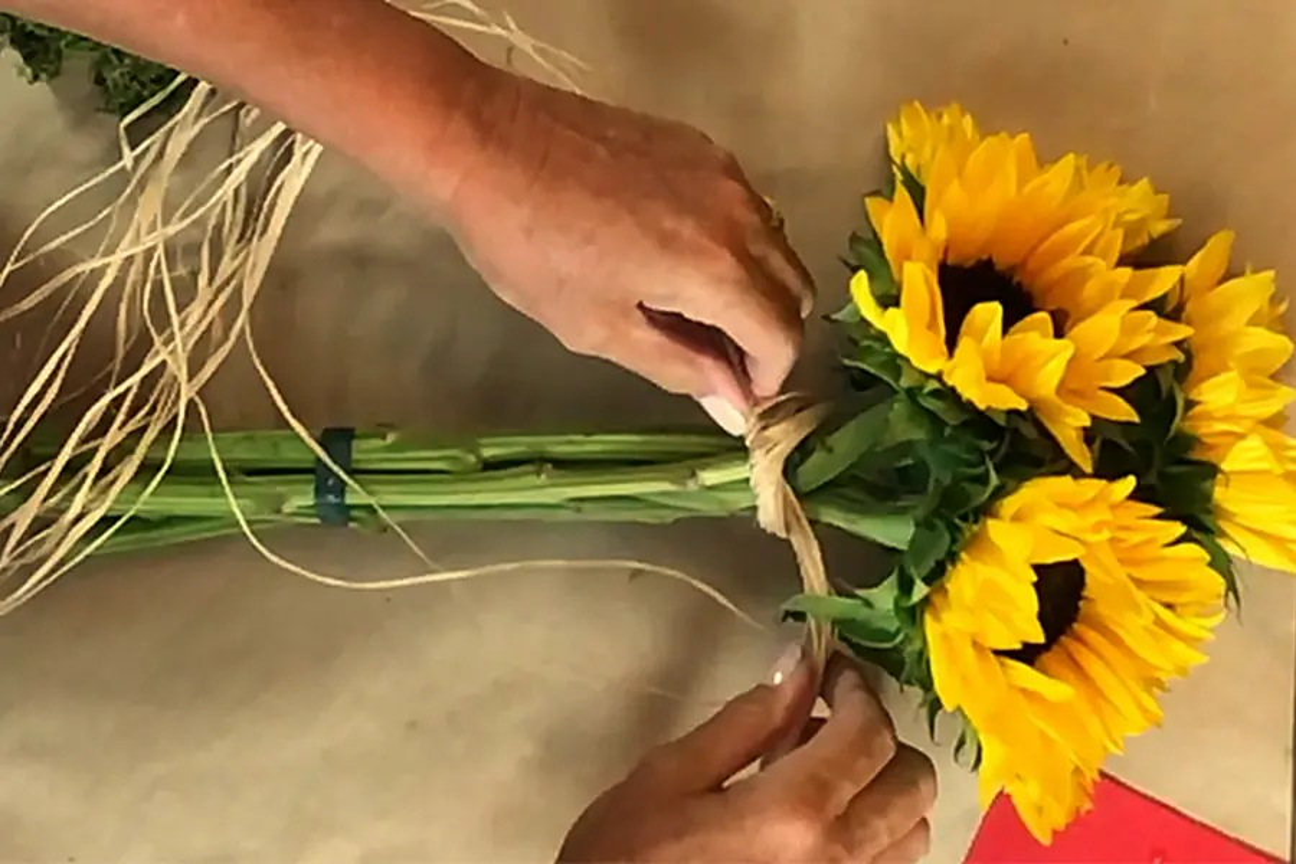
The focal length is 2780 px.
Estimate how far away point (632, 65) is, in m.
1.10
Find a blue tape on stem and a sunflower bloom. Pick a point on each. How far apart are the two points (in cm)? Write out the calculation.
Blue tape on stem: at (331, 478), depth ≈ 101.6 cm
Sunflower bloom: at (1067, 635), depth ≈ 92.9 cm
Difference across the image ≈ 26.1 cm
Depth difference = 101.6 - 92.9 = 8.7 cm
Straight-line distance = sqrt(difference across the image^2 + depth difference^2) = sqrt(26.1^2 + 8.7^2) = 27.5 cm
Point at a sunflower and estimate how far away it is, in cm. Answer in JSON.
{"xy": [1015, 278], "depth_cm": 93.9}
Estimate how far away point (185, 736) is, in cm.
104.2
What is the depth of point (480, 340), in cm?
108.1
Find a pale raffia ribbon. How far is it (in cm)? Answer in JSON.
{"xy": [782, 500], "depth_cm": 97.4}
